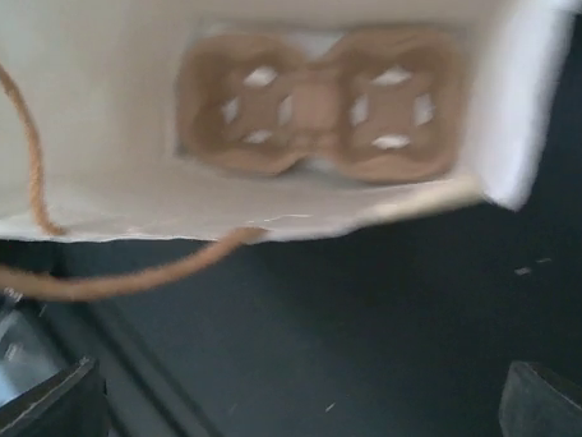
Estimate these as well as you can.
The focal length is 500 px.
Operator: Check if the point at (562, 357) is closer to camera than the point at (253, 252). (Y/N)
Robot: Y.
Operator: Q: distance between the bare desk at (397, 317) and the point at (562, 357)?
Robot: 105 millimeters.
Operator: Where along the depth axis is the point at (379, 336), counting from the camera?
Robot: 341 millimeters.
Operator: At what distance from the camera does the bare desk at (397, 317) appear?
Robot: 345 millimeters.
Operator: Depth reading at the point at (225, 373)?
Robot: 347 millimeters.
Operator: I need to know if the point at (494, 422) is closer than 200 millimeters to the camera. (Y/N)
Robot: N.
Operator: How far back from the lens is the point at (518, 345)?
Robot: 324 millimeters.
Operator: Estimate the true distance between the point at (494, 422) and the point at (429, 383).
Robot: 44 millimeters.
